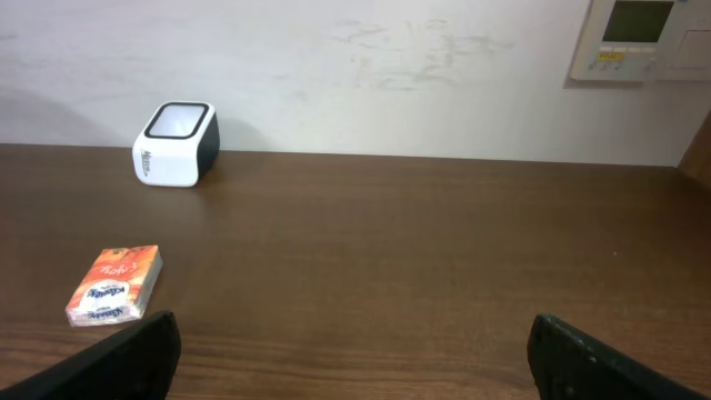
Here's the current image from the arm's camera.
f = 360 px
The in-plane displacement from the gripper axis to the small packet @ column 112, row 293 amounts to 19 cm to the left and 12 cm down.
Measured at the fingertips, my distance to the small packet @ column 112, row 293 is 28 cm.
